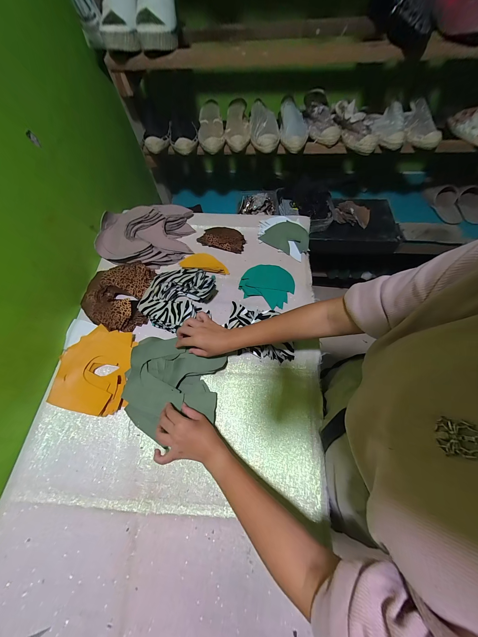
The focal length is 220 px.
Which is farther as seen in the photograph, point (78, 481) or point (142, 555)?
point (78, 481)

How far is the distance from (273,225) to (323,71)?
1.253 feet

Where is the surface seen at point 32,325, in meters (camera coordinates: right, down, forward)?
(-0.440, 0.014, 0.461)

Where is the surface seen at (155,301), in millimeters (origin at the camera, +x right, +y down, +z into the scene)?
(-204, -42, 530)

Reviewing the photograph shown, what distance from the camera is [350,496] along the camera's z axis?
325 mm

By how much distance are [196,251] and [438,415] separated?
2.016 ft

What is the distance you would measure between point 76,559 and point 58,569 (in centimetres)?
3.1

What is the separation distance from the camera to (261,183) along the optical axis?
1.024 metres

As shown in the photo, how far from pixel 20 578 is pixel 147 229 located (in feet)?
2.463

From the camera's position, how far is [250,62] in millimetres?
551

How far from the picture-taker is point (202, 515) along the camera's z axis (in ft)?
1.297

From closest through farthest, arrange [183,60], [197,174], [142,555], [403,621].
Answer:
1. [403,621]
2. [142,555]
3. [183,60]
4. [197,174]

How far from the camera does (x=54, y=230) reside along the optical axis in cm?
47.6

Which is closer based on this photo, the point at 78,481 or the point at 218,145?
the point at 78,481

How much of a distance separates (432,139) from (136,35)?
2.547 ft

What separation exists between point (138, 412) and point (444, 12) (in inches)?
37.83

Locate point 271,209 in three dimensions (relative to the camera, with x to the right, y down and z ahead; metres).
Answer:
(0.127, -0.421, 0.836)

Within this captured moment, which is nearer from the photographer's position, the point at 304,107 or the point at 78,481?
the point at 78,481

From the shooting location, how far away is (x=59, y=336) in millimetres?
525

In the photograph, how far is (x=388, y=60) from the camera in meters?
0.489

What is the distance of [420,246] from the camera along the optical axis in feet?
2.598

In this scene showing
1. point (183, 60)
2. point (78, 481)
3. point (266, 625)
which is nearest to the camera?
point (266, 625)

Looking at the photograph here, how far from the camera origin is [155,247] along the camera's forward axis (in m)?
0.592
